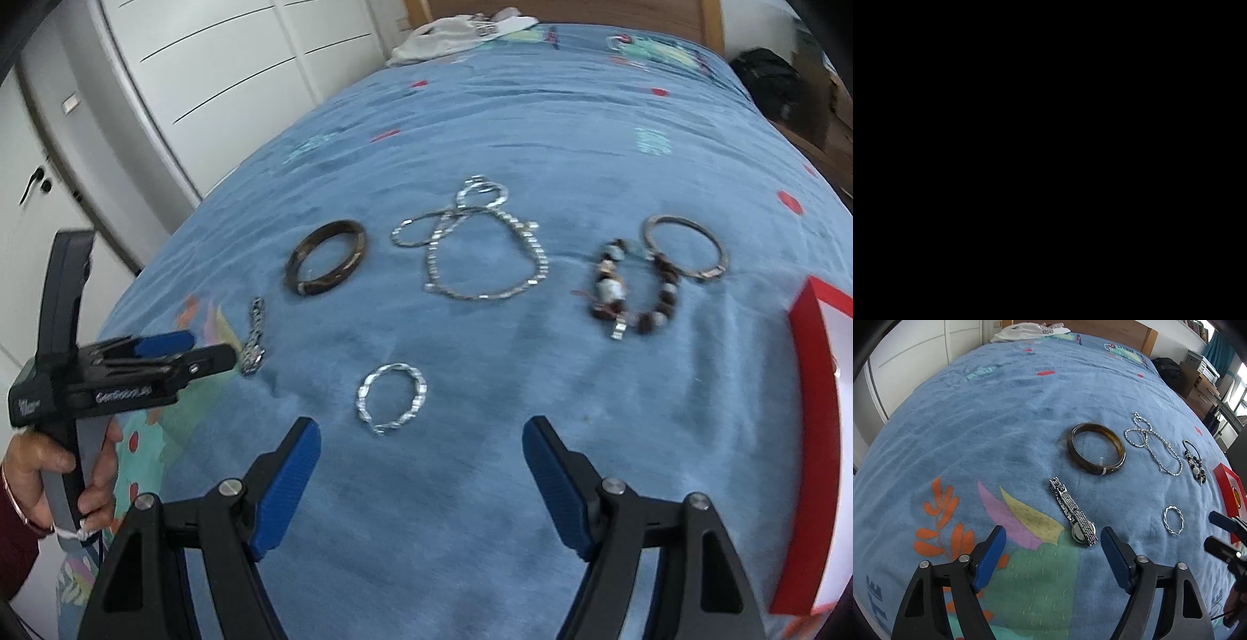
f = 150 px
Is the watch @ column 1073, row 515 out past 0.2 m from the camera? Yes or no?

No

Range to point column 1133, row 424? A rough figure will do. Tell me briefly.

0.22 m or so.

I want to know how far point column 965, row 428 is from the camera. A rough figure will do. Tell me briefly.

I'd estimate 0.17 m.

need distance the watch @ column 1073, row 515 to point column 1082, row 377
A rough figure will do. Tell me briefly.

roughly 0.33 m

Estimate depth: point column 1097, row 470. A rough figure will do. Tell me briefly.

0.16 m.

